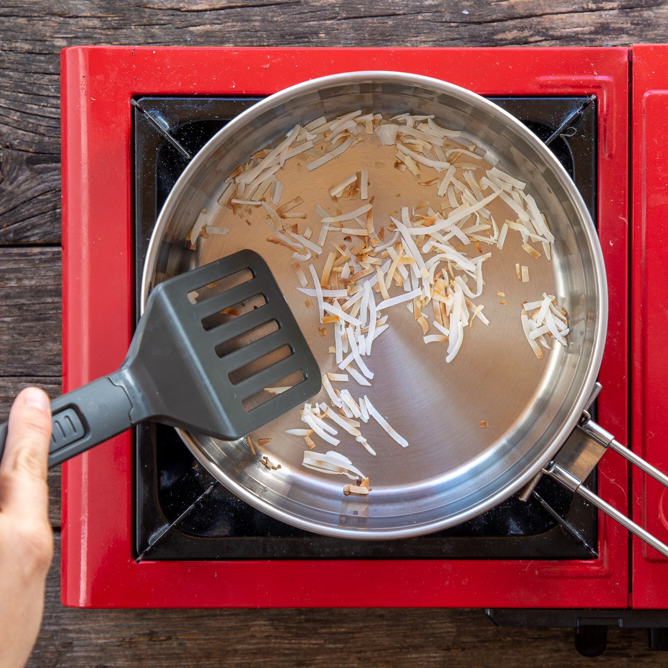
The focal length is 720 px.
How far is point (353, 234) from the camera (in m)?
0.348
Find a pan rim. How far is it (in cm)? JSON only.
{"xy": [586, 371], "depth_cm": 30.4}
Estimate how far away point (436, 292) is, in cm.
34.8
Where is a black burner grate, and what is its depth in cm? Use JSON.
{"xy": [248, 530], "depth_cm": 33.6}
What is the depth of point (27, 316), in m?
0.401
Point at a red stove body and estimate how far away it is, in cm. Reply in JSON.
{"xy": [653, 355], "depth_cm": 32.9}
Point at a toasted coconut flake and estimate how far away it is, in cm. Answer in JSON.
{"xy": [331, 464], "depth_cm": 35.1}
